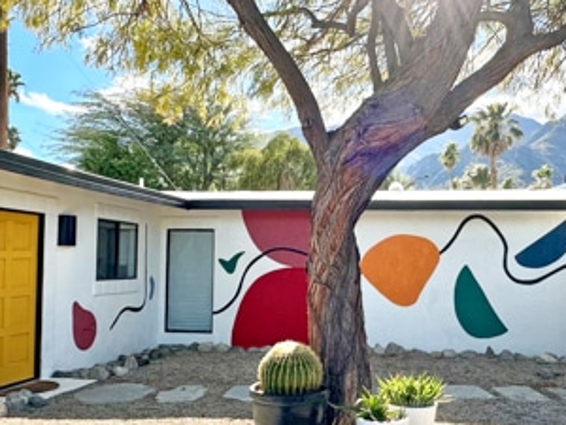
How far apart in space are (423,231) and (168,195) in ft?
12.8

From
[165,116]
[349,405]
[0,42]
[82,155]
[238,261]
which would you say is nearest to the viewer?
[349,405]

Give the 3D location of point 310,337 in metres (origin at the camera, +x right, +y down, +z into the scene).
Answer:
(0.24, 0.98, 4.63)

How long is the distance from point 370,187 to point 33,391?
4590 millimetres

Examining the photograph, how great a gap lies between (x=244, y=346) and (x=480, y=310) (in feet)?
12.5

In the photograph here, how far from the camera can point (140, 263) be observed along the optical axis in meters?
9.53

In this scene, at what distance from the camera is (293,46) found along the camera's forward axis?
6995 mm

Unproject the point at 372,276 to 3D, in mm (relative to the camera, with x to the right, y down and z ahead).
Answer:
(1458, 1022, 9225)

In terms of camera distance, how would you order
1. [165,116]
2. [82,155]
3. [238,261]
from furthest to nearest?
[82,155]
[238,261]
[165,116]

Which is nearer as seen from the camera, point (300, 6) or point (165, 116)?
point (300, 6)

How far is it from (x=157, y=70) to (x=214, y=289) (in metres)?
3.99

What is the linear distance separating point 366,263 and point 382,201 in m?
1.05

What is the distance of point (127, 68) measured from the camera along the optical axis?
7179mm

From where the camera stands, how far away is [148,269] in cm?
974

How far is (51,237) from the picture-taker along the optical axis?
7.67m

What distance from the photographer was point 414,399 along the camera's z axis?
4.32 m

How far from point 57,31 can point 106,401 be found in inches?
156

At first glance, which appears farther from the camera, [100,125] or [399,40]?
[100,125]

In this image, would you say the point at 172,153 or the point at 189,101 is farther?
the point at 172,153

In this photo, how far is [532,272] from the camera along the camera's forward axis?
862 centimetres

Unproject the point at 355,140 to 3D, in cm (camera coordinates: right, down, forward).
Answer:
(56, -52, 434)

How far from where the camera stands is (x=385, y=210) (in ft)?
29.7

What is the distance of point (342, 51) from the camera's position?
7.12 metres
